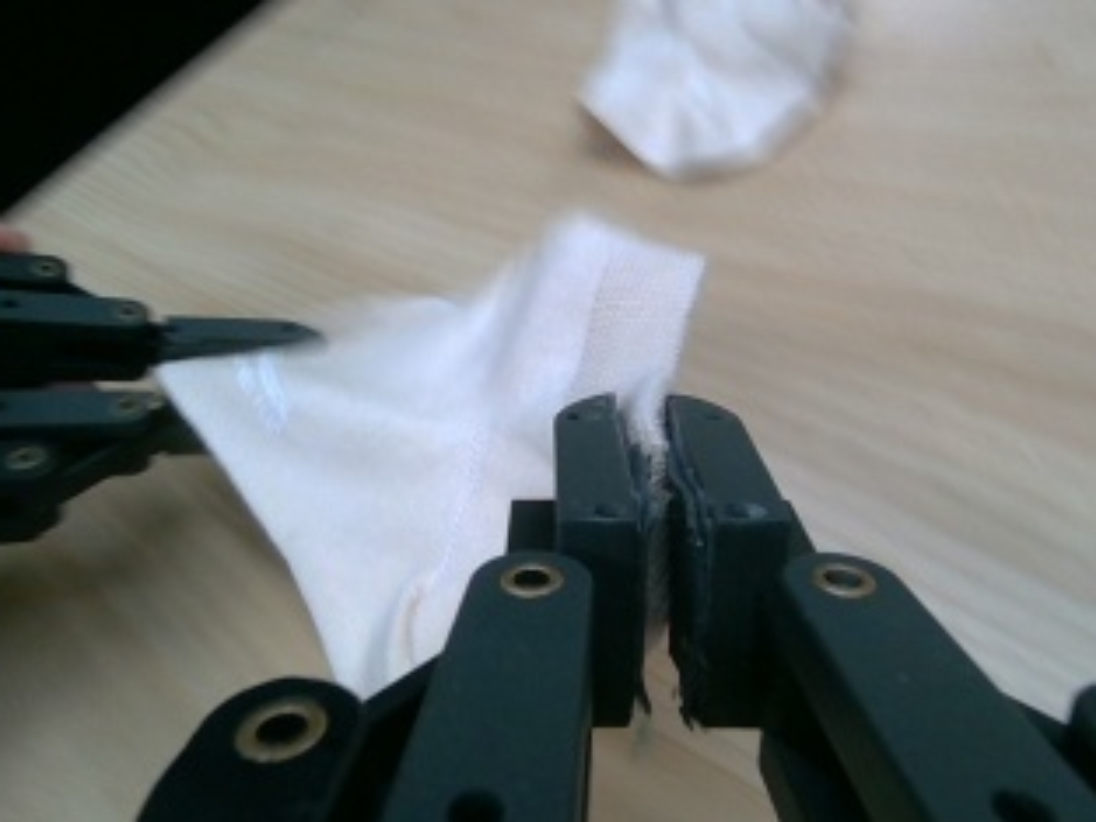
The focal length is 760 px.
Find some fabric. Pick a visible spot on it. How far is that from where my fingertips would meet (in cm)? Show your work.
Where the fingertips would meet: at (640, 463), depth ≈ 11.2 cm
Fabric: at (709, 78), depth ≈ 24.6 cm
Forward = object depth - fingertip depth = 24.6 - 11.2 = 13.4 cm
Right of the fingertips ≈ 3.3 cm
Down from the fingertips ≈ -11.7 cm
Straight-line distance = sqrt(forward^2 + right^2 + down^2) = sqrt(13.4^2 + 3.3^2 + (-11.7)^2) = 18.1 cm
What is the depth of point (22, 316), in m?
0.175
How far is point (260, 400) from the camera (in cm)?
18.8
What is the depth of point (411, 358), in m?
0.202
